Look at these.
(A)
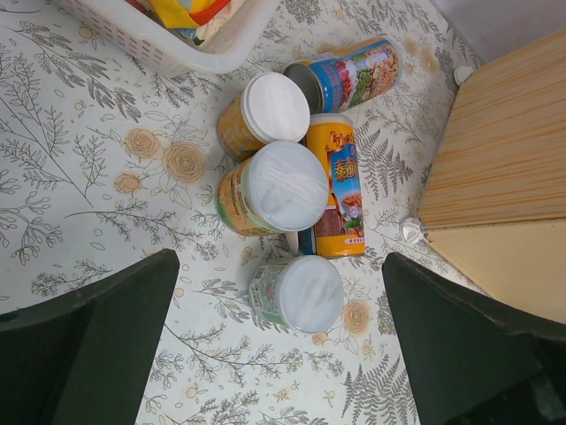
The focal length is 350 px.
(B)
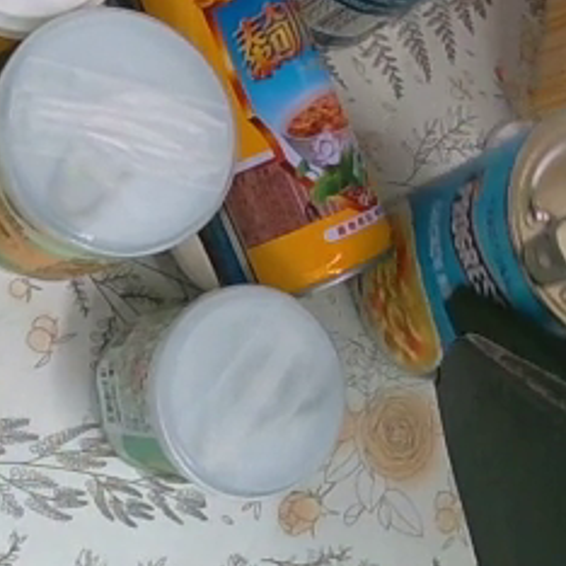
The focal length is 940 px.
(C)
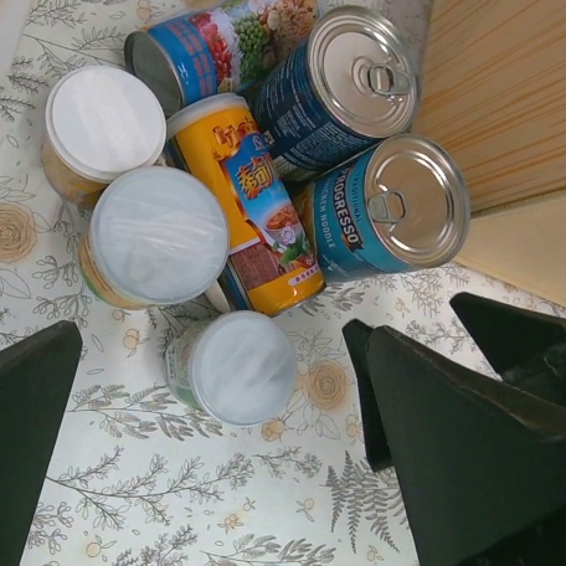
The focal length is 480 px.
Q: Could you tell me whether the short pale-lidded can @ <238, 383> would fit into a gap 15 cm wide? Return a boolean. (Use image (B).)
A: True
